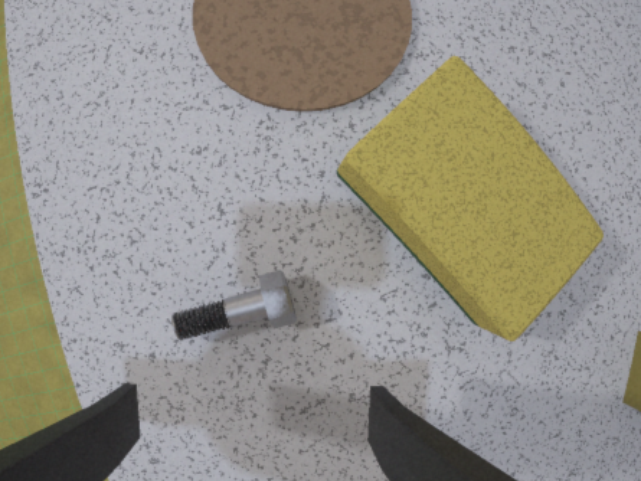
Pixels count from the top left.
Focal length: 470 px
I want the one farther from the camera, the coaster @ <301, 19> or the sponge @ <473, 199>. the coaster
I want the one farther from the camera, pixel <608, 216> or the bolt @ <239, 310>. pixel <608, 216>
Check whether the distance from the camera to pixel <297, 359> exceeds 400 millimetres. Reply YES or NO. NO
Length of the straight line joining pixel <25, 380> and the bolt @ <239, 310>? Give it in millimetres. 844 millimetres
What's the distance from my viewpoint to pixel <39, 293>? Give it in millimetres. 769 millimetres
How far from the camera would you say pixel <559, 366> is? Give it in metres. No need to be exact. 0.20 metres
